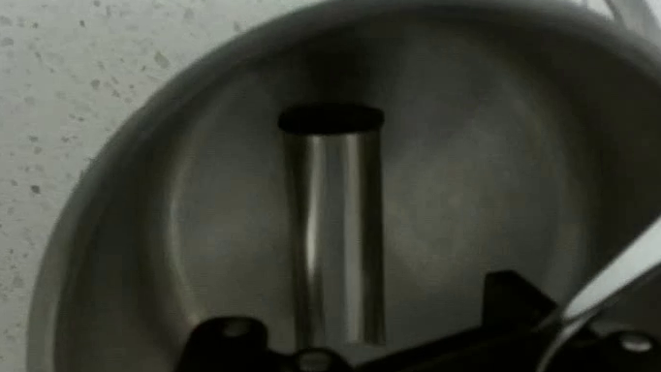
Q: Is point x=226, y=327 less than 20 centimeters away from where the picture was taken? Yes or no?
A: yes
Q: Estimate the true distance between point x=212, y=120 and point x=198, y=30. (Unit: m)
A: roughly 0.03 meters
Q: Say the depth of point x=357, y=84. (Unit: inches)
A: roughly 9 inches
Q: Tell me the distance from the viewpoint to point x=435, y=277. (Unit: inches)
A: roughly 10 inches
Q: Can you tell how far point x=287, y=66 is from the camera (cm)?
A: roughly 22 centimeters
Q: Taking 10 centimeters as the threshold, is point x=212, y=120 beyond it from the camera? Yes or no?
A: yes
